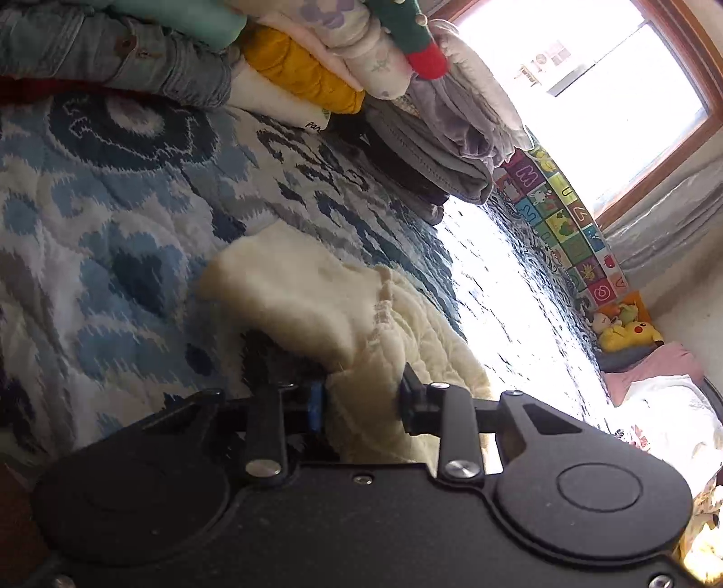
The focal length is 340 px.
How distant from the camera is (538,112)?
4.674 feet

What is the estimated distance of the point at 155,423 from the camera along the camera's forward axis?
72 millimetres

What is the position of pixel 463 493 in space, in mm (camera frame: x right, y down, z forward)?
(19, 38, 53)

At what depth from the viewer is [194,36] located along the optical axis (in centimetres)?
18.5

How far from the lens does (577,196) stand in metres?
1.493

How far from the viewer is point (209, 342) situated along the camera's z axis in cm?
15.1

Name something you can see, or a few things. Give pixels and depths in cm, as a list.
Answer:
- colourful alphabet mat [570, 226]: 159.9 cm
- blue patterned bedspread [104, 235]: 13.0 cm
- cream quilted garment [344, 312]: 15.1 cm

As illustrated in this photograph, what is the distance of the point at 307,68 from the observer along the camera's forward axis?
0.288m

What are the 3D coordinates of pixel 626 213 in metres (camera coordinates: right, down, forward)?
(1.502, -0.448, 1.451)

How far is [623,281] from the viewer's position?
156.6 cm

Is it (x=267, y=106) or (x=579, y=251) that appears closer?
(x=267, y=106)

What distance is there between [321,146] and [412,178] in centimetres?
15.0

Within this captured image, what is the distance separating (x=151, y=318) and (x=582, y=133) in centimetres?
197.7

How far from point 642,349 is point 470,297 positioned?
5.446 ft

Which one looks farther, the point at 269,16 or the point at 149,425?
the point at 269,16

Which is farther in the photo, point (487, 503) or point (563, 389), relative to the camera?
point (563, 389)

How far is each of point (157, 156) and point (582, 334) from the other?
70.08 inches

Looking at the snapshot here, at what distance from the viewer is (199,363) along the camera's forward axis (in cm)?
14.1
